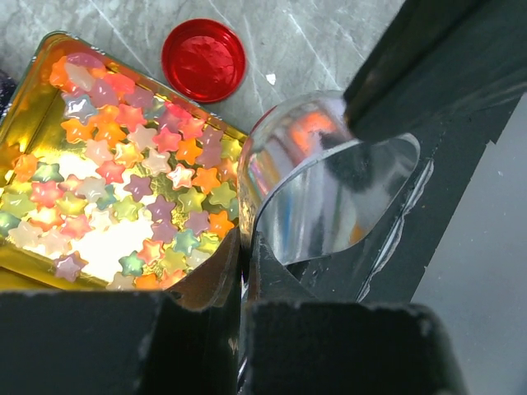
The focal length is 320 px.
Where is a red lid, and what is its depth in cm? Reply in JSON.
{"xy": [202, 55], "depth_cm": 25.9}
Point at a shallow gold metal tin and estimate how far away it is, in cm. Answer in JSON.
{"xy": [31, 119], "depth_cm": 21.9}
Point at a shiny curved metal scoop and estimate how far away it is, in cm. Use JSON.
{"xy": [317, 187], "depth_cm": 14.2}
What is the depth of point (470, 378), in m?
0.347
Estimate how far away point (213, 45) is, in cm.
26.1
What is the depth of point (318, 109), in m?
0.097
